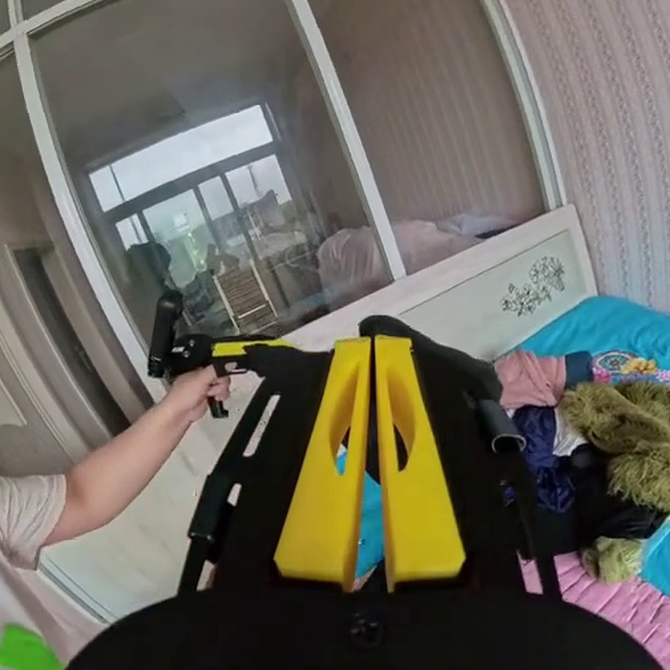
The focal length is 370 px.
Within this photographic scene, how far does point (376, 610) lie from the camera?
46 mm

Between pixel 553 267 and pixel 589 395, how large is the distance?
36.66 inches

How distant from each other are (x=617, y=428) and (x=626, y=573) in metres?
0.478

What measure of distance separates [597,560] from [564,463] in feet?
1.140

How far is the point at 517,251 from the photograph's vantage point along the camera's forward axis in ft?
5.818

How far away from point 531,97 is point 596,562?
193.3 centimetres

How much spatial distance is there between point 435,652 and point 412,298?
1721 millimetres

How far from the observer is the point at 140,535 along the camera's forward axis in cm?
173.1

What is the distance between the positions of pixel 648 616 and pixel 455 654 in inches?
45.41

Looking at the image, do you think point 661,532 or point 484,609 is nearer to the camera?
point 484,609

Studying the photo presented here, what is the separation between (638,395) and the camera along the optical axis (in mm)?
1049

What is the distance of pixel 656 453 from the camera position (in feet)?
2.684

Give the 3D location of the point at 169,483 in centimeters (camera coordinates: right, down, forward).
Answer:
(-83.6, 72.7, 168.9)

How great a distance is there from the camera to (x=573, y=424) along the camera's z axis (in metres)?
1.142

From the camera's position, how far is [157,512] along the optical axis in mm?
1730

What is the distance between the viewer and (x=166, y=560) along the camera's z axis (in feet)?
5.920

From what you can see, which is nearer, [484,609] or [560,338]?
[484,609]

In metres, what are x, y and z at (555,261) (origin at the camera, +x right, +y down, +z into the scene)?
(1.216, -0.418, 1.828)

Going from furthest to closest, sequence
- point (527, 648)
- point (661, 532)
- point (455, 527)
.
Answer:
point (661, 532) > point (455, 527) > point (527, 648)

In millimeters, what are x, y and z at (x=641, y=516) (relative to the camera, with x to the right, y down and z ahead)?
(892, 538, 784)

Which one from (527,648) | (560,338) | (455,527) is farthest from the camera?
(560,338)

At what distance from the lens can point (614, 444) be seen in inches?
37.78

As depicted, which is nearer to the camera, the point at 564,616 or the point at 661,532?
the point at 564,616
